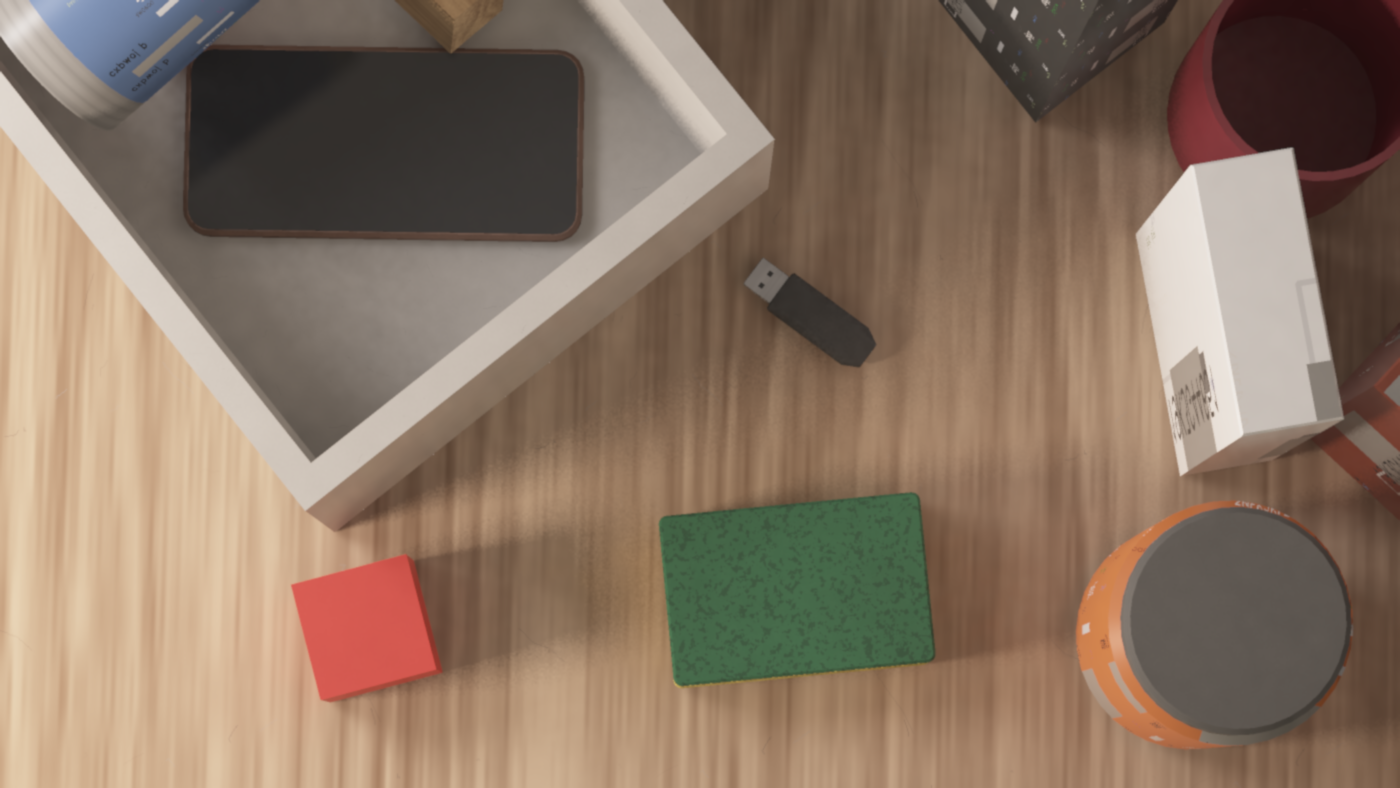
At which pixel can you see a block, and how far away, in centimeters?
(366,628), 152.1 centimeters

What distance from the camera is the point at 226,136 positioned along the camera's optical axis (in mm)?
1567

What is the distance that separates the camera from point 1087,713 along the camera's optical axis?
1.56m

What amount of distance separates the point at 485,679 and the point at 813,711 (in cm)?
11.8

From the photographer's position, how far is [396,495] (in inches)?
61.69

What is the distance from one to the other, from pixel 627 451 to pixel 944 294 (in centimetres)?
12.8

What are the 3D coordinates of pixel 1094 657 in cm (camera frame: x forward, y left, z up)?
(149.9, -13.6, -9.1)

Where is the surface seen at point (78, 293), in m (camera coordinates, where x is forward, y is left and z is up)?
(1.573, 0.225, 0.036)

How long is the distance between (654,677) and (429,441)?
0.12 m

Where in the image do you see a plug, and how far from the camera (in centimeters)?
(812, 314), 156.4 centimeters

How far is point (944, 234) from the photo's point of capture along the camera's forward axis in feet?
5.17

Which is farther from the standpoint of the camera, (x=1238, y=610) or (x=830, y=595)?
(x=830, y=595)

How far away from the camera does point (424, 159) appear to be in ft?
5.14

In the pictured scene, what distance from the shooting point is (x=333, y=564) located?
1.56 metres

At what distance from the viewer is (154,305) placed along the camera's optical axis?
145.2 centimetres

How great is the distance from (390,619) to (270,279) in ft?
0.45

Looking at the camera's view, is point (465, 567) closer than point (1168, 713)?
No

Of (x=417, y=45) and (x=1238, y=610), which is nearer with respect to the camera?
(x=1238, y=610)

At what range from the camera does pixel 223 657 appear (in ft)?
5.12
